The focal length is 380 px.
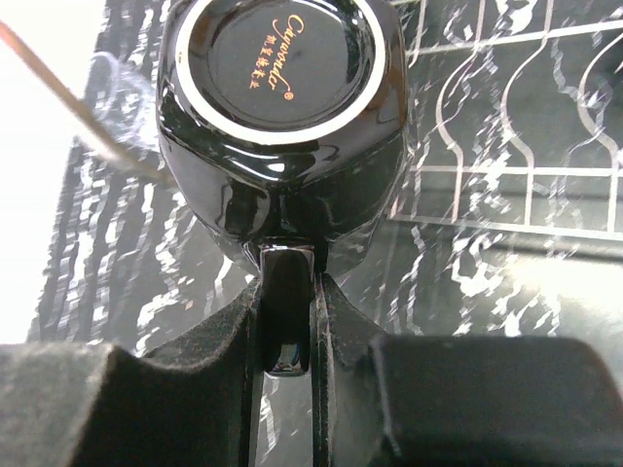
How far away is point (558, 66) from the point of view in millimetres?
256

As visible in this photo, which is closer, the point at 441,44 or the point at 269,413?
the point at 441,44

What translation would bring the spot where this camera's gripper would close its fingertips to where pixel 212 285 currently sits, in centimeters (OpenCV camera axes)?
(-9.1, 3.2, 23.2)

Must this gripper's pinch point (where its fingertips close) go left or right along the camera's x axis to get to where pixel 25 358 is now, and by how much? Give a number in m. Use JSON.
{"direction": "left", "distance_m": 0.016}

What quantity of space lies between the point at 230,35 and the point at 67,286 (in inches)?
20.59

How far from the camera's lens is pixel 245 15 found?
10.7 centimetres

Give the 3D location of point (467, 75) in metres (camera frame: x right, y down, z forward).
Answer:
(0.117, -0.121, 0.285)

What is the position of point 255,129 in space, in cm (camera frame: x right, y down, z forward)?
(-1.5, -2.8, 9.9)

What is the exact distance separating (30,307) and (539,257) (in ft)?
2.107

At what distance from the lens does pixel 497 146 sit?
10.56 inches

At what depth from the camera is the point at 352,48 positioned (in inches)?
4.20

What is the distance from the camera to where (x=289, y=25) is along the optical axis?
0.108 meters

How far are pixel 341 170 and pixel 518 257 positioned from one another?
0.655 feet

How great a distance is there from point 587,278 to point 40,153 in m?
0.671

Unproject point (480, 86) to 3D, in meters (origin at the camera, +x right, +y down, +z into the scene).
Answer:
(0.124, -0.111, 0.279)

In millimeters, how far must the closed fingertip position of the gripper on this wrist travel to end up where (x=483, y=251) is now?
170

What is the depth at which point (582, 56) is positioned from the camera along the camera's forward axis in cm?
24.9

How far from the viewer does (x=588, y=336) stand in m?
0.228

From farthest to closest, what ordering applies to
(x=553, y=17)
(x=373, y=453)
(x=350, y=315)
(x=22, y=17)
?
(x=22, y=17) → (x=553, y=17) → (x=350, y=315) → (x=373, y=453)

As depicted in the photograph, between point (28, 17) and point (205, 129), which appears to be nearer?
point (205, 129)

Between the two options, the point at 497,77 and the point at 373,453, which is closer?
the point at 373,453

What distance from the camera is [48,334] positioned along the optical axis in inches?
20.44

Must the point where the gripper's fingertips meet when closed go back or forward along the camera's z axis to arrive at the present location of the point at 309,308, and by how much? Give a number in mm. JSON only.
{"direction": "back", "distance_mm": 31}

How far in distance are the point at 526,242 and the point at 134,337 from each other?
400mm

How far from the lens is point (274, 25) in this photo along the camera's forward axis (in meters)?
0.107

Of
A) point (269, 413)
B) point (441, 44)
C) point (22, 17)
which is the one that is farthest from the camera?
point (22, 17)

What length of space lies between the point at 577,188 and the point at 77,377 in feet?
0.935
